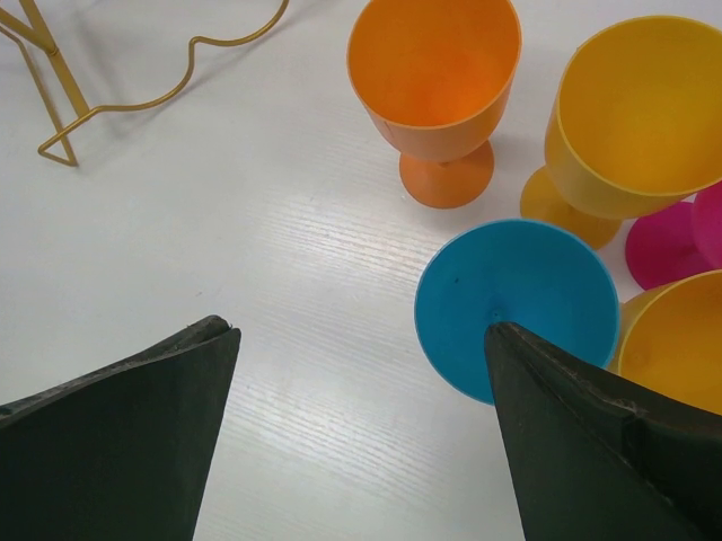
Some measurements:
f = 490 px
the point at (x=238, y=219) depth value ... 42.1 cm
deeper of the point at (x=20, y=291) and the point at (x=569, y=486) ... The point at (x=20, y=291)
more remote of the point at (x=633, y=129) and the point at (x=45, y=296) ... The point at (x=45, y=296)
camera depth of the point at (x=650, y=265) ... 34.6 cm
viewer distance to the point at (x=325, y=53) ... 42.4 cm
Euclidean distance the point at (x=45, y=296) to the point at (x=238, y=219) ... 20.1 cm
